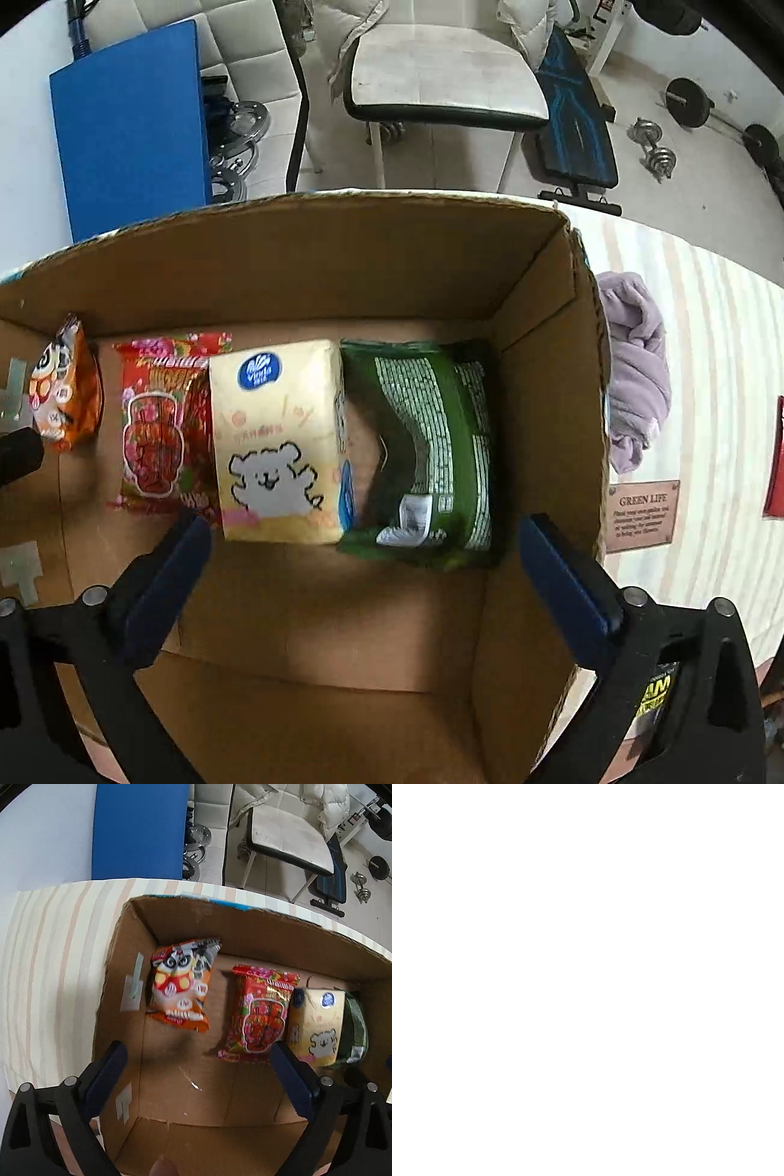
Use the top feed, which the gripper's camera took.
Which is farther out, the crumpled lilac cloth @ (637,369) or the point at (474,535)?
The crumpled lilac cloth @ (637,369).
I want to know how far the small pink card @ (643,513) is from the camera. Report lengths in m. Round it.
0.20 meters.
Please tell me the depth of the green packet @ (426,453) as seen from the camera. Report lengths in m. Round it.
0.14 meters.
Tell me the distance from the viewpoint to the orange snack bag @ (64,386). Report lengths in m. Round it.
0.15 meters.
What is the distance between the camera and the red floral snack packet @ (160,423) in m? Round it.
0.16 meters.
